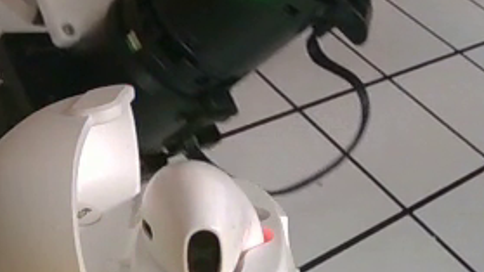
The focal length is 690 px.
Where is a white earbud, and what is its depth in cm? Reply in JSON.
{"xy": [200, 222], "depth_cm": 7.2}
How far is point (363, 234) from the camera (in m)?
0.39
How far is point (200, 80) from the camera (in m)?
0.26
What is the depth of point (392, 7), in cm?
62.1
